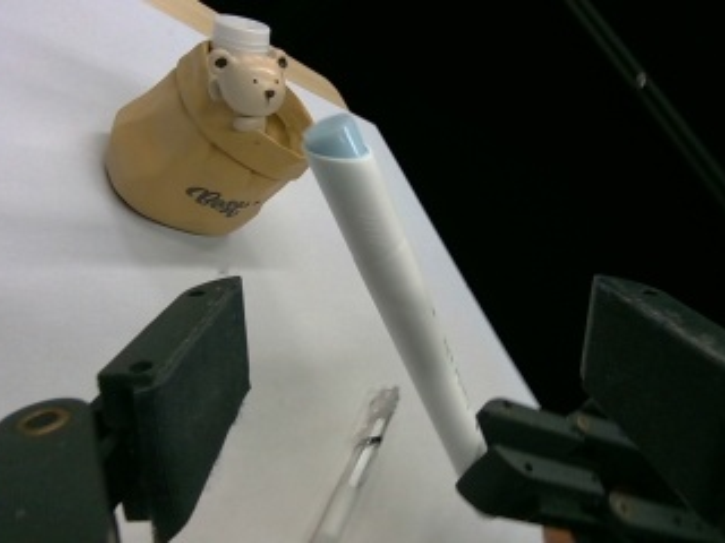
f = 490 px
Guess how far pixel (538, 494) is from the lens.
14.4 cm.

How far would I have to move to get from pixel (343, 415) to pixel (125, 286) in a straight line?
13.7 cm.

How far is pixel (513, 510) from the pen at (386, 265)?
9.3 cm.

please estimate depth for pixel (87, 89)
27.2 cm.

Need the farther of the pen at (386, 265) and pixel (402, 204) from the camera.
Pixel (402, 204).

Need the closer of pixel (125, 286) and pixel (343, 415) to the camera.
Pixel (125, 286).

At what distance from the camera does pixel (159, 442) appear?
6.4 cm.

Calculate the distance from pixel (87, 89) to pixel (538, 494).
29.2 cm.

